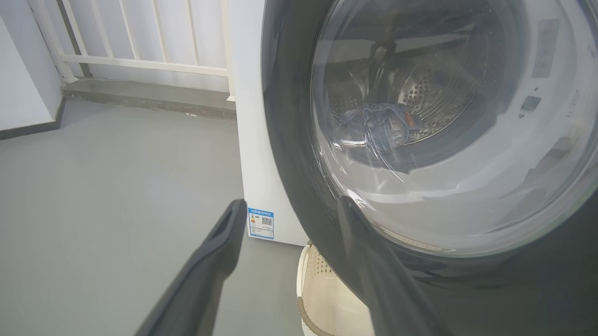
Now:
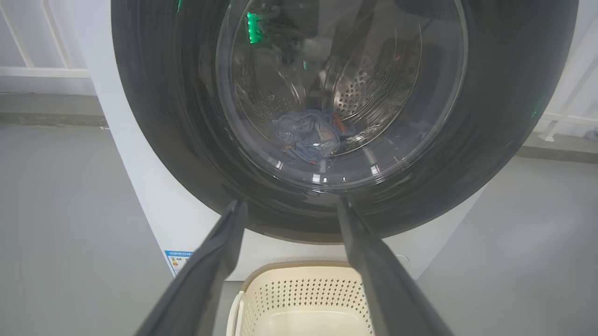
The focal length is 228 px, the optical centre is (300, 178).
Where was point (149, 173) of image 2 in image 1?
[250, 144]
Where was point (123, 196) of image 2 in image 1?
[205, 169]
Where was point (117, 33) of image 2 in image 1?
[269, 39]
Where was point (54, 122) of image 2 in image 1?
[150, 106]
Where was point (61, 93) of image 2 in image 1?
[157, 82]
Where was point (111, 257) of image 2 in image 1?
[198, 213]
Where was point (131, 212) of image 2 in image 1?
[211, 182]
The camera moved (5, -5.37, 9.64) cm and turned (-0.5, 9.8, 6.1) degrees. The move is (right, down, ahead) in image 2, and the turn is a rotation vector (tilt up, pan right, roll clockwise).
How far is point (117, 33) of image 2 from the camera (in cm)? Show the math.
In image 1: (269, 39)
Lens distortion: too large to triangulate
Estimated depth ≈ 19.5 cm
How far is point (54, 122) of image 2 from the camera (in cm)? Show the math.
In image 1: (150, 106)
Lens distortion: too large to triangulate
Estimated depth ≈ 95.5 cm
